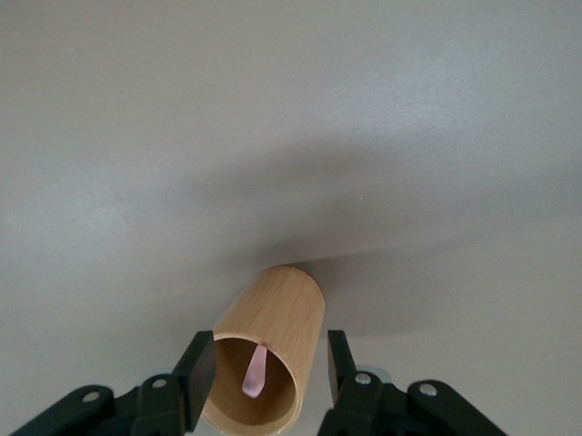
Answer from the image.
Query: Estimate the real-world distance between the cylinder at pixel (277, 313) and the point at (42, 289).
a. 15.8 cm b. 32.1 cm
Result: b.
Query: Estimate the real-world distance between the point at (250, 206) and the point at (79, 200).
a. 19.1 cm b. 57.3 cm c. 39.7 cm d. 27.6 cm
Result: a.
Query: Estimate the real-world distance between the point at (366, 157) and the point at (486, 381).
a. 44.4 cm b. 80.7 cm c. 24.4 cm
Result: c.
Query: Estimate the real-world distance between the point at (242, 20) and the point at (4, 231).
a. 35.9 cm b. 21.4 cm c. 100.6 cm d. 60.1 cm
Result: a.
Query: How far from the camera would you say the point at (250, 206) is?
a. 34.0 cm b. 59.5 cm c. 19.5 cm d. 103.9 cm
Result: a.
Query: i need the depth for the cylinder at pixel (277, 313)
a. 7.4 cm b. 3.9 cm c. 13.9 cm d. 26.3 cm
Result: d.
